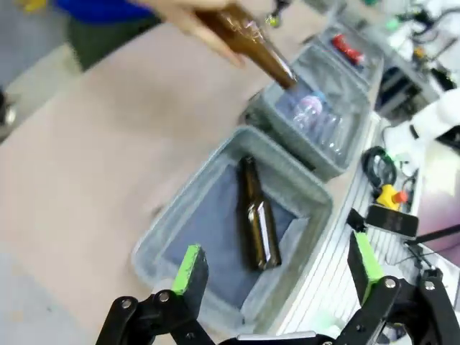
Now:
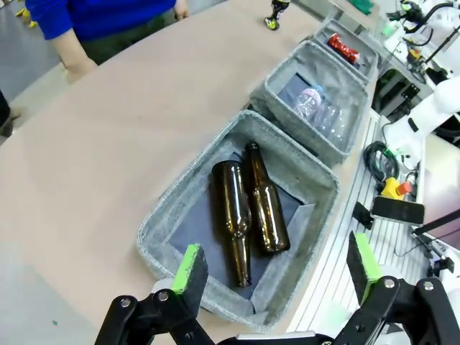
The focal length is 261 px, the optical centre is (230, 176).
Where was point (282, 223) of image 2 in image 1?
[275, 240]
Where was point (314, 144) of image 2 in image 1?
[311, 158]
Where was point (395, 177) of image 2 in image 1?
[392, 183]
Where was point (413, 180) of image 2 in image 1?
[410, 187]
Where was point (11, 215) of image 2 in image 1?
[9, 226]
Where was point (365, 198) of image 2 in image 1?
[360, 205]
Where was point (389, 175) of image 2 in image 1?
[386, 181]
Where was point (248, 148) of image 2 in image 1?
[243, 162]
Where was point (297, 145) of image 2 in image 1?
[293, 162]
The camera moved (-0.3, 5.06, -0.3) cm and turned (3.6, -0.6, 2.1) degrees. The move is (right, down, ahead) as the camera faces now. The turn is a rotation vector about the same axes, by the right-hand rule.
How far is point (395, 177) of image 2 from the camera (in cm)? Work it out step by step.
Same point in image 1: (392, 183)
Lens distortion: too large to triangulate
Depth ~ 80.8 cm
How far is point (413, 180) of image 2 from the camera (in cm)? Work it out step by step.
Same point in image 1: (410, 187)
Lens distortion: too large to triangulate
Depth ~ 85.9 cm
